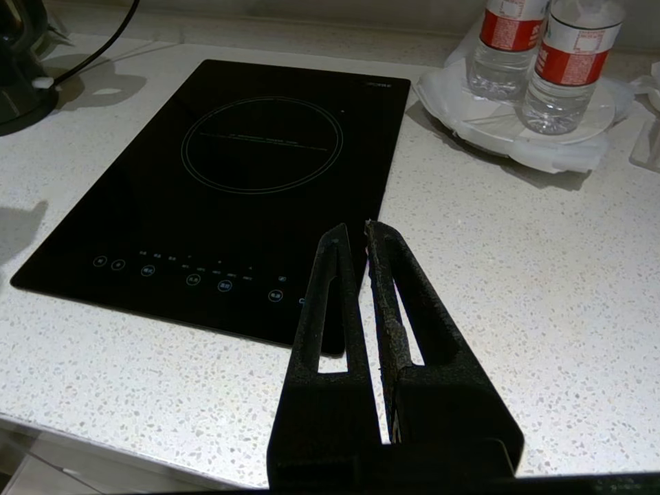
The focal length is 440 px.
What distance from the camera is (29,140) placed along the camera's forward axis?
1.782 feet

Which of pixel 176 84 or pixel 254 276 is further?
pixel 176 84

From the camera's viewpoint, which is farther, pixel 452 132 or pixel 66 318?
pixel 452 132

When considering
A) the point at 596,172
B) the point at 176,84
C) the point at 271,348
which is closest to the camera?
the point at 271,348

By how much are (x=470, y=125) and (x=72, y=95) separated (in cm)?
53.1

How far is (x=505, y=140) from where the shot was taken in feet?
1.52

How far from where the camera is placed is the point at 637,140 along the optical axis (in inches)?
20.23

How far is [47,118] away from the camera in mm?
575

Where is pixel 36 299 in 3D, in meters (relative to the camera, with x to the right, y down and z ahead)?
(-0.258, 0.046, 0.387)

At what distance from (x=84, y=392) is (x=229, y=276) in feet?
0.46

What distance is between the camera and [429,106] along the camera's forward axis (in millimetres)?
508

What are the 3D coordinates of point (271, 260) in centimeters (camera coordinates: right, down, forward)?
(-5.3, 1.2, 40.2)

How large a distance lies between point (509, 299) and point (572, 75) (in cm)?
23.0

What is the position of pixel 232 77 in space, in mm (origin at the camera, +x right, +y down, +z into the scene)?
(-137, -239, 621)

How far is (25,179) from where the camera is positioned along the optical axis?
19.44 inches

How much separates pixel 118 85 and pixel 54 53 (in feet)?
0.55

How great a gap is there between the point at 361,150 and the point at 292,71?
0.668ft

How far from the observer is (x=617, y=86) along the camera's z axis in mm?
517

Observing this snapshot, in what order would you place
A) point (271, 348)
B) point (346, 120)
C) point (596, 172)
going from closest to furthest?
1. point (271, 348)
2. point (596, 172)
3. point (346, 120)

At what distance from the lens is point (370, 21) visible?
629 millimetres

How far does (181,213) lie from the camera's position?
0.45m

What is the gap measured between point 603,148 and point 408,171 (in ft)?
0.65

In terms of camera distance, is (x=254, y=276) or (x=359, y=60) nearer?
(x=254, y=276)
